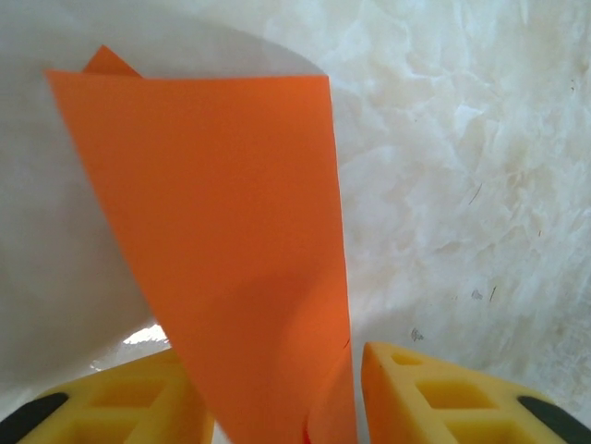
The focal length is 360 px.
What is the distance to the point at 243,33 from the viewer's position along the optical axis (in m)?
0.098

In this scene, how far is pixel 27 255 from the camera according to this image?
83mm

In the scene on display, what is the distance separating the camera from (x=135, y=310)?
0.100m

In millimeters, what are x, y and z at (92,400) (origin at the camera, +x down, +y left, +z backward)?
(30, 34, -62)

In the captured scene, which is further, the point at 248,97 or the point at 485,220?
the point at 485,220

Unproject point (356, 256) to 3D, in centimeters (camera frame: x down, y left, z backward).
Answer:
(1.2, -2.7, -14.5)

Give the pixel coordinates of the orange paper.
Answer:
(231,232)

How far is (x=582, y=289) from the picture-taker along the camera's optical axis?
0.318 metres

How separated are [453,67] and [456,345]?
15.1 cm

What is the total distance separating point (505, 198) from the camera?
202mm

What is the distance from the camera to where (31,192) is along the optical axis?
0.264ft

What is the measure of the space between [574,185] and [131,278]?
0.292 meters

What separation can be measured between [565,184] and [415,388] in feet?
0.813

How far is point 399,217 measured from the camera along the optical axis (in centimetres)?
15.4

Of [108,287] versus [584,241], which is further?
[584,241]

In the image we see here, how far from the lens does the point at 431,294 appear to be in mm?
182

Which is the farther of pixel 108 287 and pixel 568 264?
pixel 568 264

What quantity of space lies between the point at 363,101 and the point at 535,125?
13.4 centimetres
